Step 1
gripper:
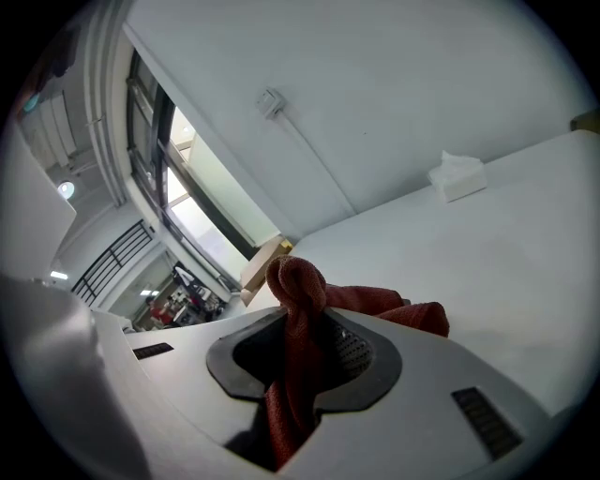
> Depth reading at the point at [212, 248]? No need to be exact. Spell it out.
two hundred sixty-two centimetres
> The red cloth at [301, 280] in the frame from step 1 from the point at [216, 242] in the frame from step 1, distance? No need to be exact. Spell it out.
three hundred nine centimetres
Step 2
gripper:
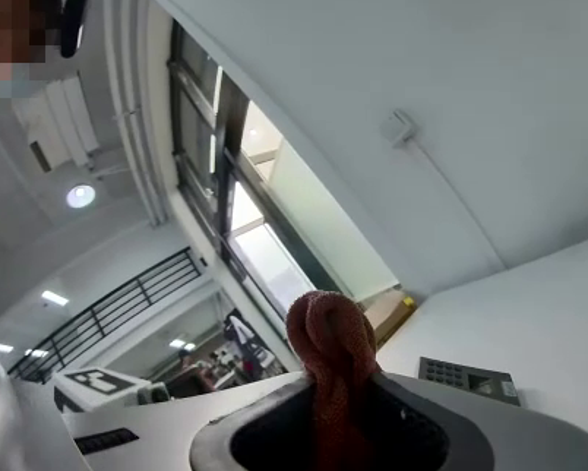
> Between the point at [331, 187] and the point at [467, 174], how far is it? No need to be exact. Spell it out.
forty-nine centimetres
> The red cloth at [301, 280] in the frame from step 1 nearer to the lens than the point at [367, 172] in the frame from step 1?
yes
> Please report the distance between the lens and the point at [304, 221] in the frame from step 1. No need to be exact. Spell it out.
sixty-three centimetres
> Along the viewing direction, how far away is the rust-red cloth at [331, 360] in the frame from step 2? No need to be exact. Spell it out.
nine centimetres
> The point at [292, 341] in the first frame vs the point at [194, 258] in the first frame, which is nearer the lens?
the point at [292, 341] in the first frame
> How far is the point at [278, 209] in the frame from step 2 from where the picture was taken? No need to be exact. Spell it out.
one hundred ninety-three centimetres
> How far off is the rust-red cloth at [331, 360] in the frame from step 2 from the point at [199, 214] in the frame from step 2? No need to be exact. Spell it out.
four hundred sixty-six centimetres
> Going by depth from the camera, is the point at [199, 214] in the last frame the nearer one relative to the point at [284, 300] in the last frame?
no
